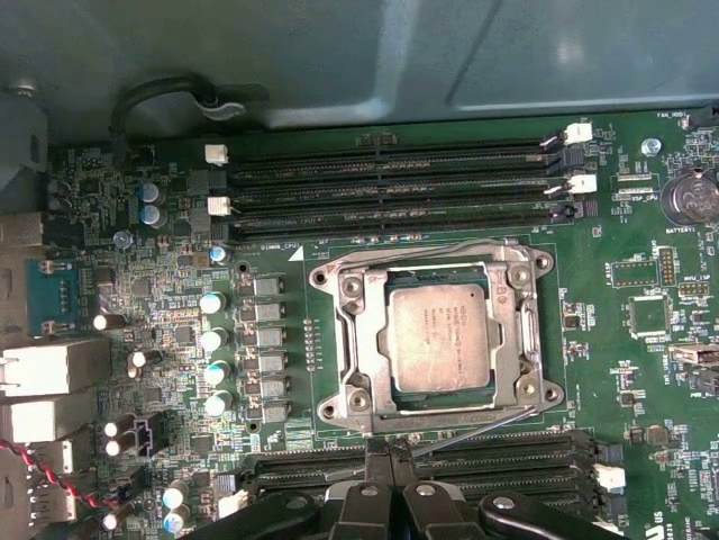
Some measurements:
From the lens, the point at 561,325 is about 18.8 centimeters away.
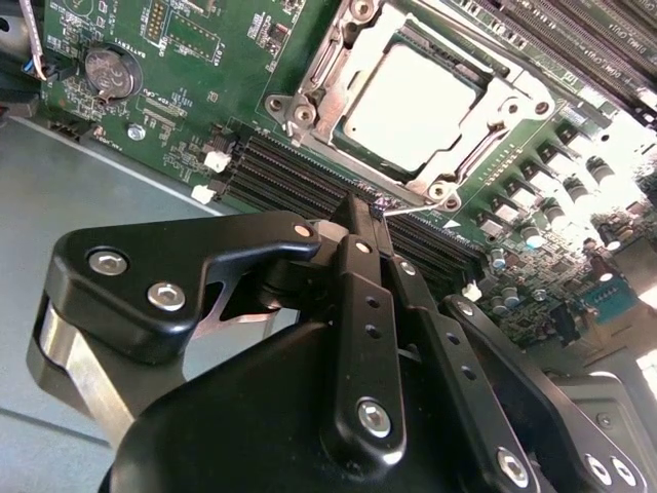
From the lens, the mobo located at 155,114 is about 18.4 centimeters away.
